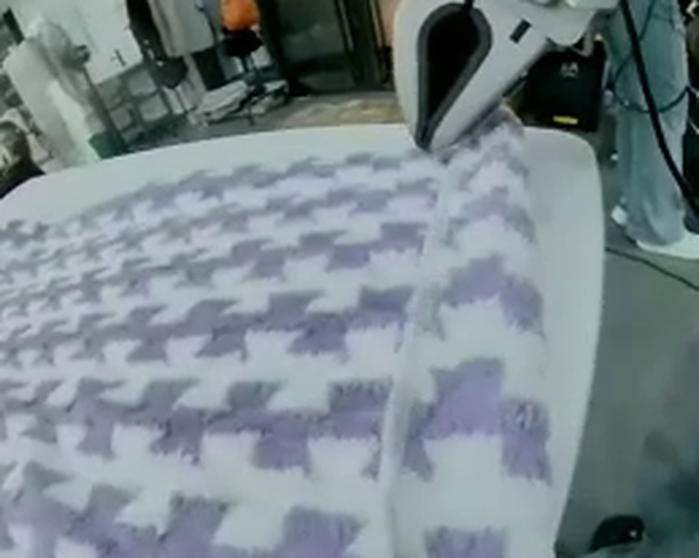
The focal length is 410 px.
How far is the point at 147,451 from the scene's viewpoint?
0.17m

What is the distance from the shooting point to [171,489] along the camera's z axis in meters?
0.15

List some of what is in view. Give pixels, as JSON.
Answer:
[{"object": "towel", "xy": [155, 392]}]

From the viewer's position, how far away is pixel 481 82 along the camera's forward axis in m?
0.24

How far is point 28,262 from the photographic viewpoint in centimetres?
39.5
